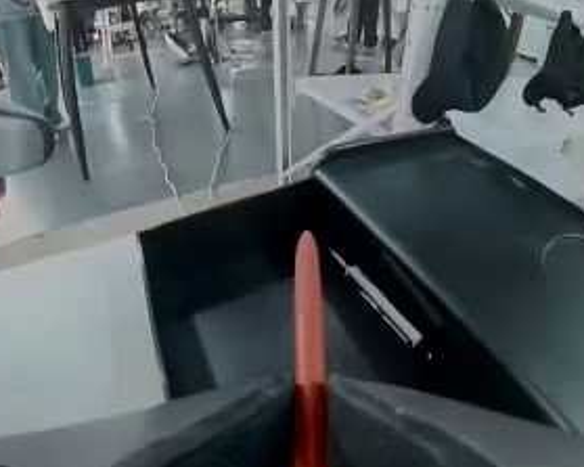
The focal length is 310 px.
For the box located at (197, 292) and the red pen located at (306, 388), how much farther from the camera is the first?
0.095 m
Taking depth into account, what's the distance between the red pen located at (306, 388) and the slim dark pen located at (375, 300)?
0.086 m
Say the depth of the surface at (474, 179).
0.195 m
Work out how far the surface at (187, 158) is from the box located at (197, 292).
1.326 m
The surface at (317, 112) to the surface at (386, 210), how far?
1.731 m
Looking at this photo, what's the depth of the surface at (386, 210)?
0.176 m
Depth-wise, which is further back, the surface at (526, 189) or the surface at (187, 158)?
the surface at (187, 158)
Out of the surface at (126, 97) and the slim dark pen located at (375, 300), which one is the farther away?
the surface at (126, 97)
